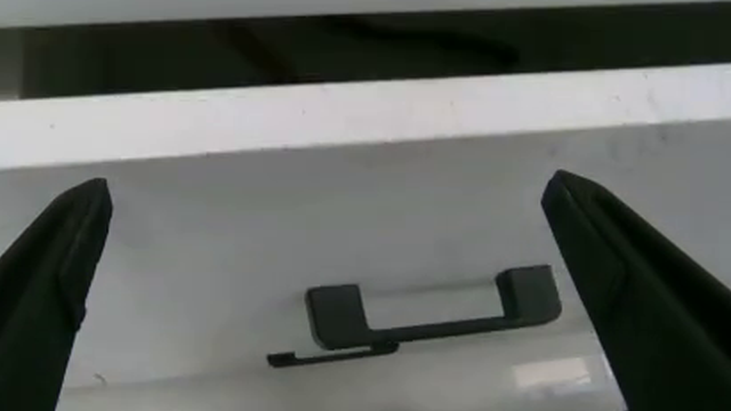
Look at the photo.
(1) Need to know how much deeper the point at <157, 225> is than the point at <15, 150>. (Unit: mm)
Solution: From the camera, the point at <157, 225> is more distant than the point at <15, 150> by 31 mm.
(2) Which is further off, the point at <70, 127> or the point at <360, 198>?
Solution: Between the point at <70, 127> and the point at <360, 198>, the object deeper in the scene is the point at <360, 198>.
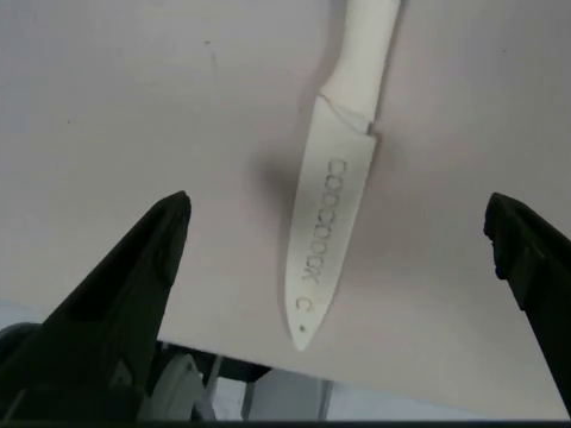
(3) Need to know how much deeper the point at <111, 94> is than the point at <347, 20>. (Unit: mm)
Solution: From the camera, the point at <111, 94> is more distant than the point at <347, 20> by 21 mm.
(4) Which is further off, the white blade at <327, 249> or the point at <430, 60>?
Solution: Between the white blade at <327, 249> and the point at <430, 60>, the object deeper in the scene is the white blade at <327, 249>.
